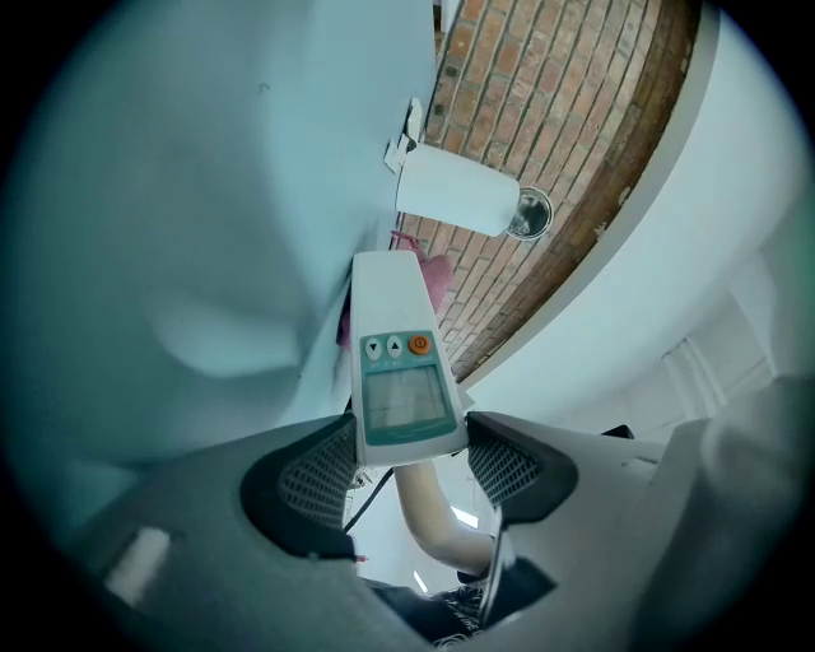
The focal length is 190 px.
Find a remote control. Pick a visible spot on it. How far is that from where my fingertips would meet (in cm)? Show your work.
Where the fingertips would meet: pixel (423, 407), depth ~ 11.0 cm
Remote control: pixel (400, 371), depth ~ 10.0 cm
Forward = object depth - fingertip depth = 10.0 - 11.0 = -1.0 cm
Right of the fingertips ~ -1.3 cm
Down from the fingertips ~ -2.6 cm
Distance = sqrt(forward**2 + right**2 + down**2) = sqrt((-1.0)**2 + (-1.3)**2 + (-2.6)**2) = 3.1 cm
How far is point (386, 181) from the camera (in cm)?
21.5
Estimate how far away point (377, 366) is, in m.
0.100
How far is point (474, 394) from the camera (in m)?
1.273
